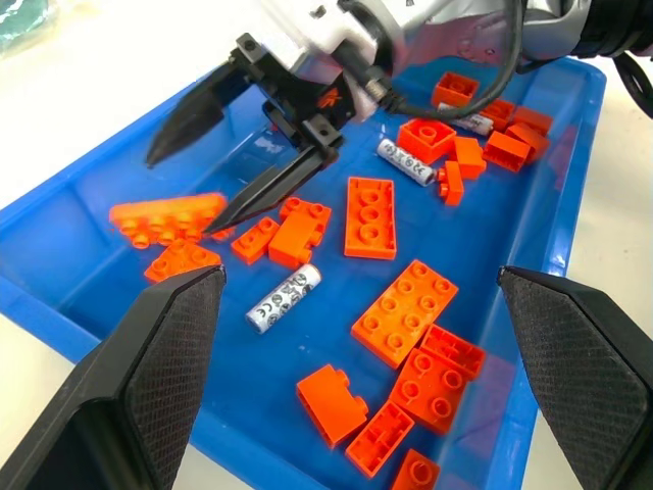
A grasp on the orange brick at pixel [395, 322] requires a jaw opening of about 2.8 cm.
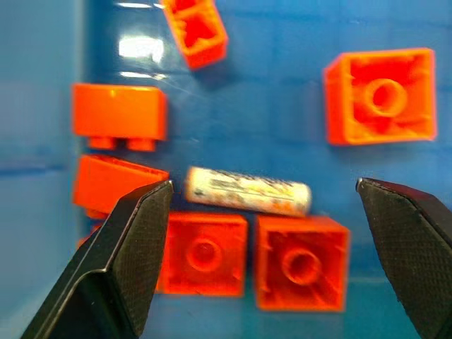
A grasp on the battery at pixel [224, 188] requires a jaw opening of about 1.5 cm.
